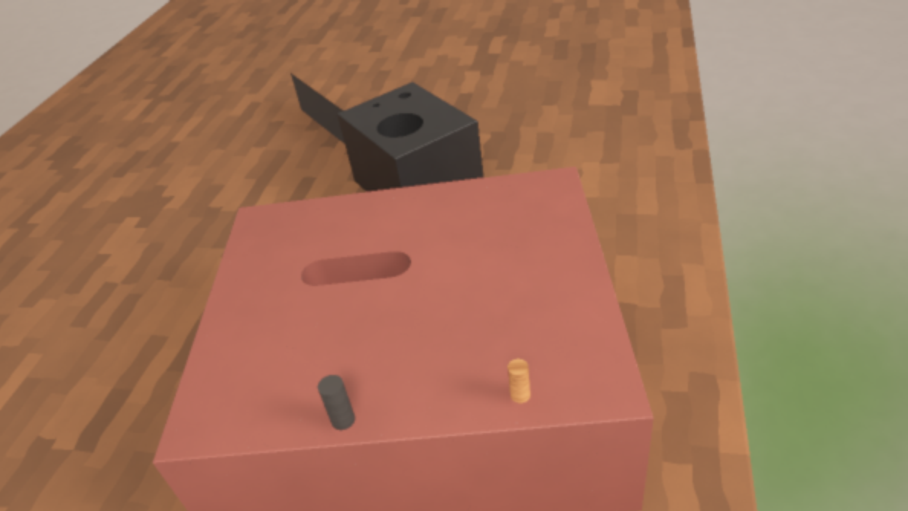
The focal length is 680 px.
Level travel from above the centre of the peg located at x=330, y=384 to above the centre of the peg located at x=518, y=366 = 8.0 centimetres
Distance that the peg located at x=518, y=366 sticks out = 1.9 centimetres
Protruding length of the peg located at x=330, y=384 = 2.5 centimetres
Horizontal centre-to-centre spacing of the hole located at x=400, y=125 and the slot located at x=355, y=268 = 17.6 centimetres
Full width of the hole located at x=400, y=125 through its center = 3.6 centimetres
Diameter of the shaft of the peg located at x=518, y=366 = 0.9 centimetres
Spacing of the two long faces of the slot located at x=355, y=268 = 2.2 centimetres
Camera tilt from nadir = 50 degrees
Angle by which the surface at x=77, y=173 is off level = 0 degrees
